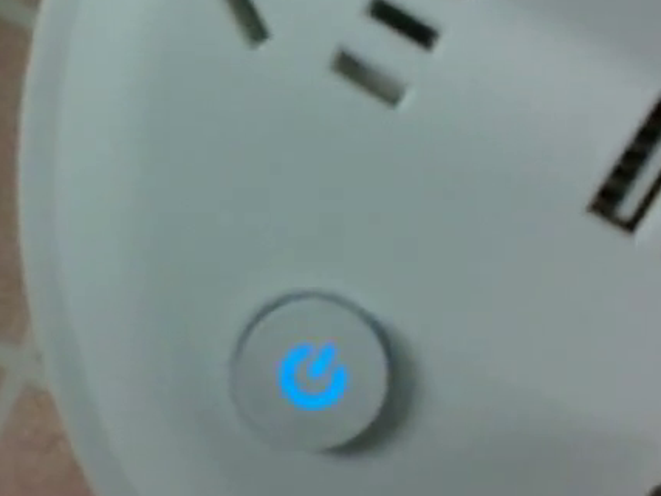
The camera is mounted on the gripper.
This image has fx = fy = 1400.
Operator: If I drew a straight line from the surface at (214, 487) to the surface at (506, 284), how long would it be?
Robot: 3.6 cm
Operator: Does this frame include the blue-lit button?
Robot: yes
